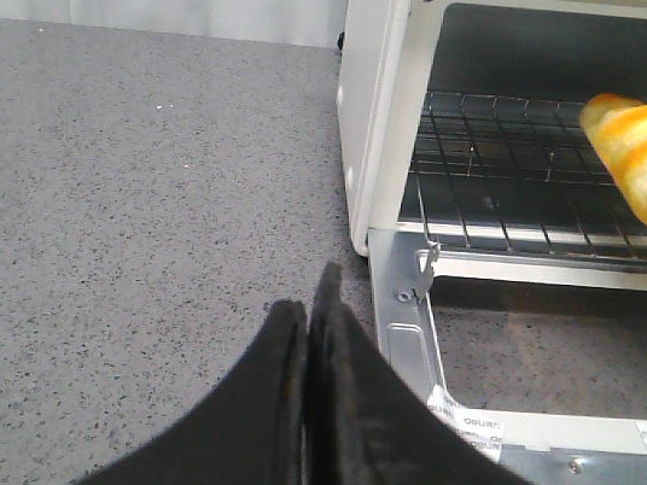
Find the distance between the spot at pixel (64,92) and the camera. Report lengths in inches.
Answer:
It's about 21.6 inches away.
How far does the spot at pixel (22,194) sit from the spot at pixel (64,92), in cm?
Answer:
I get 16.3 centimeters.
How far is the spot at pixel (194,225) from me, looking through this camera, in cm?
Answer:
About 42.0 centimeters from the camera.
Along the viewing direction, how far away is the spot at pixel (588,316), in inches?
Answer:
The depth is 15.2 inches.
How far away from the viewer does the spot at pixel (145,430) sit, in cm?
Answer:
29.8 centimeters or so.
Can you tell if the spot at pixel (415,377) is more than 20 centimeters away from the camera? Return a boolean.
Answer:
true
